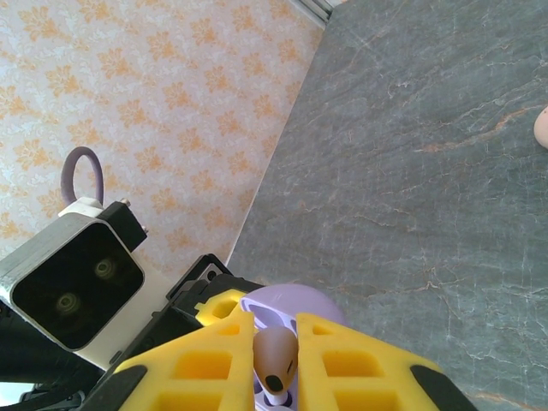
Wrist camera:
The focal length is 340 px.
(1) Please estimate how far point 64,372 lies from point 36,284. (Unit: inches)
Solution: 4.0 inches
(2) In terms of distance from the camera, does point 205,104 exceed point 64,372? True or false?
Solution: true
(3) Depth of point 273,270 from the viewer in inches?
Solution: 23.0 inches
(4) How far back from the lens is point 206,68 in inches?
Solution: 27.8 inches
